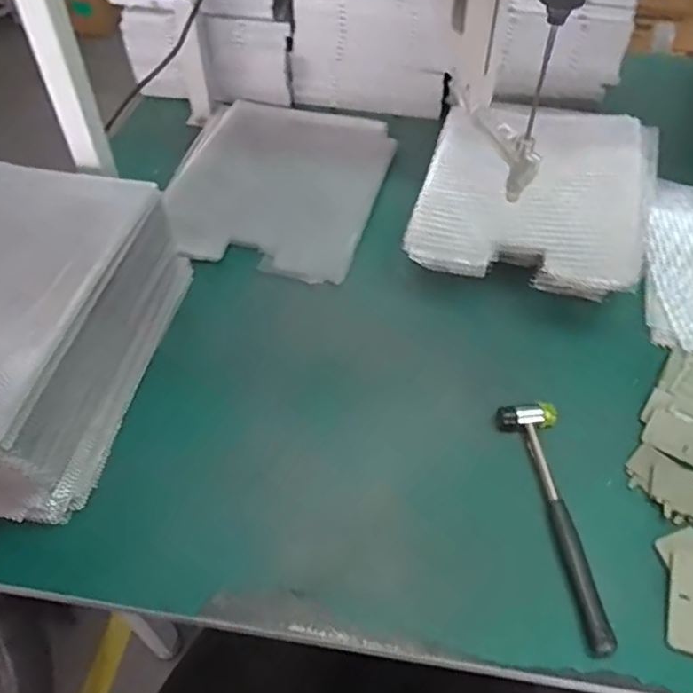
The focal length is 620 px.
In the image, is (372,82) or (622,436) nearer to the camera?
(622,436)

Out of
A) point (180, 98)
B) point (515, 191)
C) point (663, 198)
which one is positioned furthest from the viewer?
point (180, 98)

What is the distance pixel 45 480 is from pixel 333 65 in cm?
75.8

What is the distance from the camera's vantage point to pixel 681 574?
0.544 m

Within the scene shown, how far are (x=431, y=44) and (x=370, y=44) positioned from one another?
0.326 ft

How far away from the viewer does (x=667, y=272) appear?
2.576 feet

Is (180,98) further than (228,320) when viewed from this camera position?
Yes

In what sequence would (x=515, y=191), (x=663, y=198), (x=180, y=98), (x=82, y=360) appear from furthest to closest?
(x=180, y=98), (x=663, y=198), (x=82, y=360), (x=515, y=191)

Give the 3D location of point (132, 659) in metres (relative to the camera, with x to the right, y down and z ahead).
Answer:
(-0.392, 0.578, 1.199)

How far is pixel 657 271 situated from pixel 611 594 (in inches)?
16.04

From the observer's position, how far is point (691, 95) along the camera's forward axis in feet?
3.575

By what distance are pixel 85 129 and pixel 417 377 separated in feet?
1.534

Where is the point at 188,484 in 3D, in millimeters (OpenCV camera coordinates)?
(-164, 143, 670)

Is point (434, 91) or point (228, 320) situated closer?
point (228, 320)

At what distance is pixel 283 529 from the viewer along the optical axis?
2.267 feet

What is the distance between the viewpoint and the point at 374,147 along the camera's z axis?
3.126ft

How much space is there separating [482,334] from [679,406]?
233mm

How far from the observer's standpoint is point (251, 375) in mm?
689

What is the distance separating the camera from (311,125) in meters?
0.999

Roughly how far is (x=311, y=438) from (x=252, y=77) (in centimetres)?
61.2

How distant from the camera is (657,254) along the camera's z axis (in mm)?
808

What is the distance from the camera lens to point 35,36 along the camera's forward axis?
2.000 ft

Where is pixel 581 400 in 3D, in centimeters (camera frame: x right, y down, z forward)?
(27.9, 6.4, 72.1)
